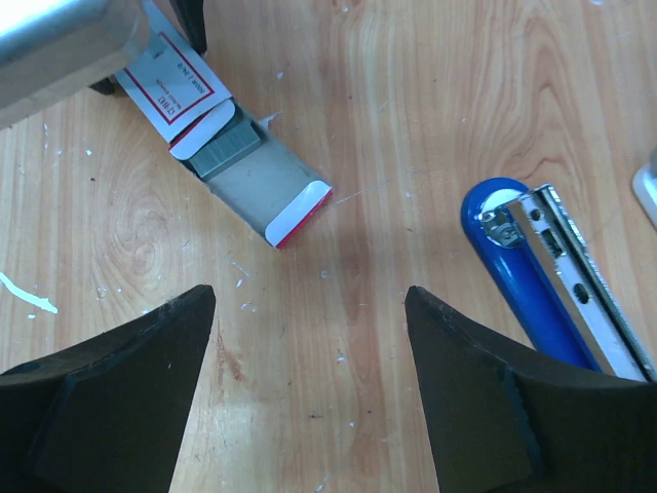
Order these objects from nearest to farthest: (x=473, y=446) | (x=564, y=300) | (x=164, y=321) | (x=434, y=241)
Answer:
(x=473, y=446) → (x=164, y=321) → (x=564, y=300) → (x=434, y=241)

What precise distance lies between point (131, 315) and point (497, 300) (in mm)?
173

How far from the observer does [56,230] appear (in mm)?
191

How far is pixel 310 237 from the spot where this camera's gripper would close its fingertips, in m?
0.049

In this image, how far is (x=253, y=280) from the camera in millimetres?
189

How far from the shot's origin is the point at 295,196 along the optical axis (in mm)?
194

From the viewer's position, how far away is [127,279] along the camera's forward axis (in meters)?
0.188

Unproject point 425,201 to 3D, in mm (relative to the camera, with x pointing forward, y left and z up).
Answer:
(196, -49, 21)

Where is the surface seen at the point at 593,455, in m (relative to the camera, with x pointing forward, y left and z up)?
(0.052, -0.035, -0.028)

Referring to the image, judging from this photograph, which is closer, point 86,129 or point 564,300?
point 564,300

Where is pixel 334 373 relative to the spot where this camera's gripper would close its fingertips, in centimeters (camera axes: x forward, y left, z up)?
(3.5, -1.0, -4.0)

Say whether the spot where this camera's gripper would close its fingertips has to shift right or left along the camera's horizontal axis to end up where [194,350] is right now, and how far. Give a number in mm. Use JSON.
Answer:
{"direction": "left", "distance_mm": 36}

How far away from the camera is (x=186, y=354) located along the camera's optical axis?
0.122 m

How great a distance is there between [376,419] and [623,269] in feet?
0.461

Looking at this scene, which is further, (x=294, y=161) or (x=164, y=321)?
(x=294, y=161)

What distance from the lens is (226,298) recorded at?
18.8 cm

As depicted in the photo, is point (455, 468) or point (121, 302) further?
point (121, 302)

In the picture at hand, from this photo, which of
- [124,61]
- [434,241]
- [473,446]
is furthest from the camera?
[434,241]

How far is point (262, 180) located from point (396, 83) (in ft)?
0.280

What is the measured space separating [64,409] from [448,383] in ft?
0.272

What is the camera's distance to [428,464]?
7.05 inches

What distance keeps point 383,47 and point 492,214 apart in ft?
0.338

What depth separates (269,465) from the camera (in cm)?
17.8

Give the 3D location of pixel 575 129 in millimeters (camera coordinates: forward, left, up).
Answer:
(203, -128, 58)

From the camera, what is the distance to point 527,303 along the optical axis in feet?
0.596

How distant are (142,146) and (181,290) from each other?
0.245ft

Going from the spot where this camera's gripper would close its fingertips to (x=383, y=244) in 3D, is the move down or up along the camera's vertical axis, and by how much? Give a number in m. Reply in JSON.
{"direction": "up", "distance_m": 0.019}
